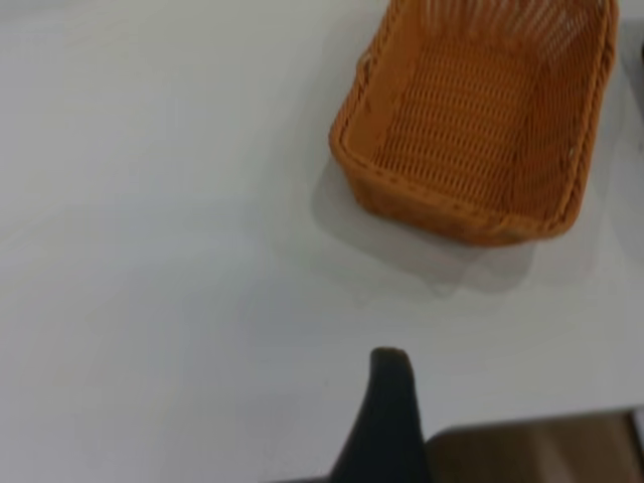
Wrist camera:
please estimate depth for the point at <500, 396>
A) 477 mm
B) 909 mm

A)

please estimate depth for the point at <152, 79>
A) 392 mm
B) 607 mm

B)

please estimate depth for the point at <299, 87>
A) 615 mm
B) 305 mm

A)

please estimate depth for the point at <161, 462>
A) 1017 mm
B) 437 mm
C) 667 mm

B)

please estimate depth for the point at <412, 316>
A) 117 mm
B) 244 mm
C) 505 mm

C)

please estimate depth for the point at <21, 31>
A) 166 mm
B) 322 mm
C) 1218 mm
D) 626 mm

D)

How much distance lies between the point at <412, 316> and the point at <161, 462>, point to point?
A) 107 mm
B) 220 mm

B)

